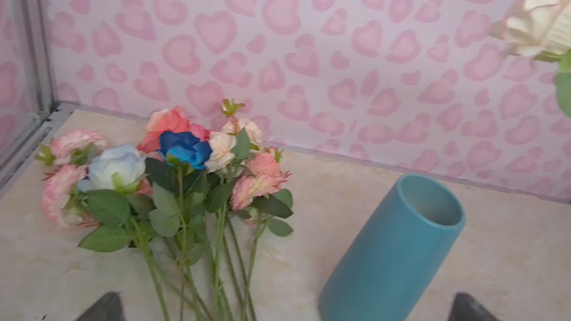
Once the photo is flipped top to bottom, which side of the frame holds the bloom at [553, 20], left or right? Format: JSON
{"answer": "right"}
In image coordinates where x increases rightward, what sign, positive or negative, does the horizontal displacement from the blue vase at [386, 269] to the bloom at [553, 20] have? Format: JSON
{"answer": "positive"}
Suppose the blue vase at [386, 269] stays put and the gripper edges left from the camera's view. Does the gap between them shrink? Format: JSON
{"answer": "no"}
